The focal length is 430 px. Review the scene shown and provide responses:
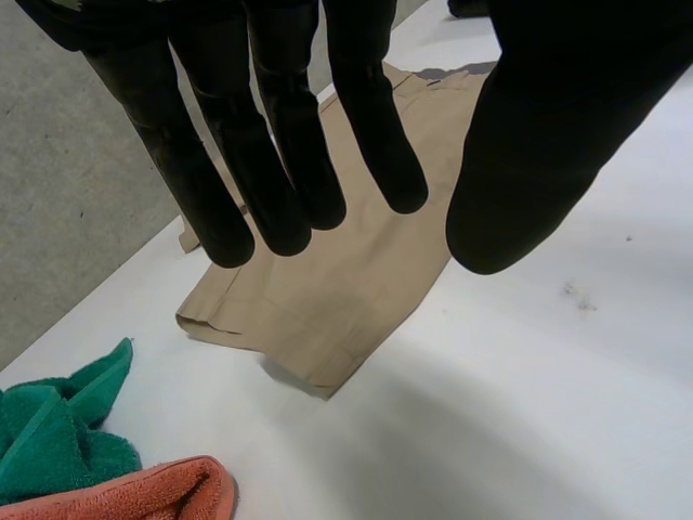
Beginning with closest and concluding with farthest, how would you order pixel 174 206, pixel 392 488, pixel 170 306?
pixel 392 488 → pixel 170 306 → pixel 174 206

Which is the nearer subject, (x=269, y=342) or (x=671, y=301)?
(x=671, y=301)

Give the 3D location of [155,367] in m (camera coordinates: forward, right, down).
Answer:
(0.401, -0.182, 0.099)

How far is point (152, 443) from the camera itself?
317 millimetres

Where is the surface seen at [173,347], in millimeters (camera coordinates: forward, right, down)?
(412, -169, 81)

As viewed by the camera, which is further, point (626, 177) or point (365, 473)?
point (626, 177)

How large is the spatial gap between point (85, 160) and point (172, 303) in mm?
275

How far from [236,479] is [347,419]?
0.253 ft

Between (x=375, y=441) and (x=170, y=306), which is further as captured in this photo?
(x=170, y=306)

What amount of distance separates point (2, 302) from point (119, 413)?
0.349m

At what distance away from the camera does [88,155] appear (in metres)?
0.593

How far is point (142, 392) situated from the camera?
379mm

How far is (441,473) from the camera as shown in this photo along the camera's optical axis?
0.199 meters

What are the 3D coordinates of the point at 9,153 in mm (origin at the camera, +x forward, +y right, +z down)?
(534, -429, -140)

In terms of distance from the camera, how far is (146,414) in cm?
34.9

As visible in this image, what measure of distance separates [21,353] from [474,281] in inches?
25.72

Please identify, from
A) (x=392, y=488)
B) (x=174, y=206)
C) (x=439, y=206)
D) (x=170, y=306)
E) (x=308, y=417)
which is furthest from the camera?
(x=174, y=206)

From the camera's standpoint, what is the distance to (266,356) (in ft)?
1.054

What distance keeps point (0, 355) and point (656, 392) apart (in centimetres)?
74.5

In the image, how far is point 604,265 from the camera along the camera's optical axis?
9.69 inches

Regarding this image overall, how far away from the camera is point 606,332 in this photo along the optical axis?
0.218m

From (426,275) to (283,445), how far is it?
0.145m

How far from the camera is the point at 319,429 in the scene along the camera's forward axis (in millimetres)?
248
